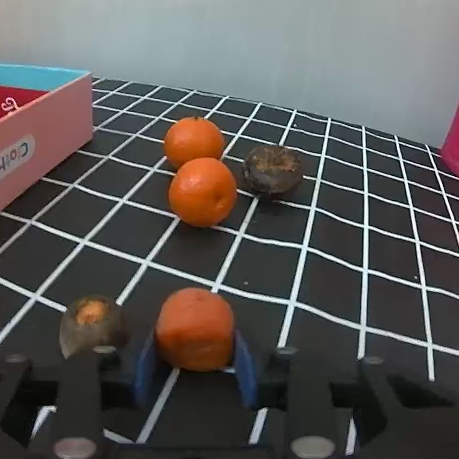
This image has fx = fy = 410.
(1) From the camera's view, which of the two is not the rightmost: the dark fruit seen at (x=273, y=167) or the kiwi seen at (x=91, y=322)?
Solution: the kiwi
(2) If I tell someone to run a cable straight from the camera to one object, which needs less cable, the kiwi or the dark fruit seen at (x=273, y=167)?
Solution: the kiwi
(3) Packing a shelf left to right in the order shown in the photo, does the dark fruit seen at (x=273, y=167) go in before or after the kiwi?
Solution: after
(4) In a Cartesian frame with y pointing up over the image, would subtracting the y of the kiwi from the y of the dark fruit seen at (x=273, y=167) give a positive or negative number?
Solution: positive
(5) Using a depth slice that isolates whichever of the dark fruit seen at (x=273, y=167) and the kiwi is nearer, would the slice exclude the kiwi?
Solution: no
